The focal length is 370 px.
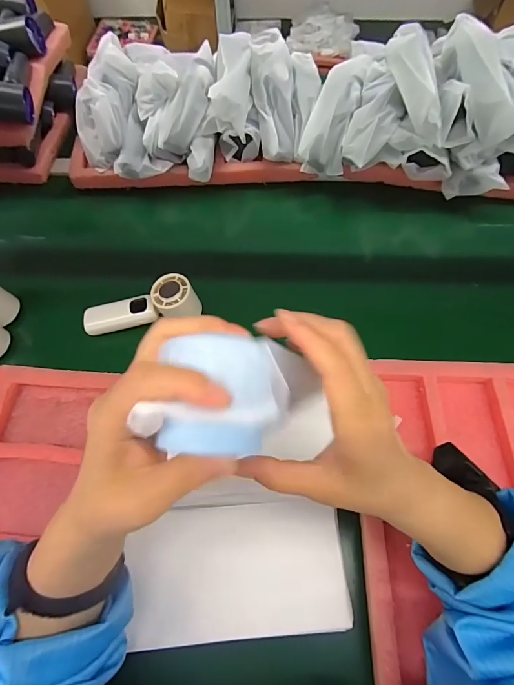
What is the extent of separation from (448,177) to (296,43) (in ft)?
6.612

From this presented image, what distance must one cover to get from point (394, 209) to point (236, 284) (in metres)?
0.389

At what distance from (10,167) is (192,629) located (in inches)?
30.04

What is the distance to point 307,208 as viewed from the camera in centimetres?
71.6

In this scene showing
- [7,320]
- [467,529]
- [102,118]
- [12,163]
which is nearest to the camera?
[467,529]

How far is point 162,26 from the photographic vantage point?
86.03 inches

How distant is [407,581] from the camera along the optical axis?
35.8cm

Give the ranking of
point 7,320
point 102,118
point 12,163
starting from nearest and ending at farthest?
point 7,320
point 102,118
point 12,163

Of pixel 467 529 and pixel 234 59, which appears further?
pixel 234 59

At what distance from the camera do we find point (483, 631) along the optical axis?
10.41 inches

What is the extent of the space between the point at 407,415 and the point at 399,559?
6.01 inches

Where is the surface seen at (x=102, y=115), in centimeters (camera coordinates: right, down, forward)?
(-23.9, -35.0, 56.4)

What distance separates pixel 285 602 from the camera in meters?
0.393

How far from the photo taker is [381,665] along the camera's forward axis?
0.319m

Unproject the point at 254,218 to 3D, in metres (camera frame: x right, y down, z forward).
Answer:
(-0.005, -0.258, 0.758)

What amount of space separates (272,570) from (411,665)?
0.491 feet

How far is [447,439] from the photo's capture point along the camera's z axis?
0.406 meters

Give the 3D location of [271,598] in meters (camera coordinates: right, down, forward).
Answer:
(0.016, 0.277, 0.395)

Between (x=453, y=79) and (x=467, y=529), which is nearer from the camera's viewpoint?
(x=467, y=529)

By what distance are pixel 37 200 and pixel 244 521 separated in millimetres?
704

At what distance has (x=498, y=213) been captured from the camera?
0.644 meters

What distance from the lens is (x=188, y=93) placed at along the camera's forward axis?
596 mm
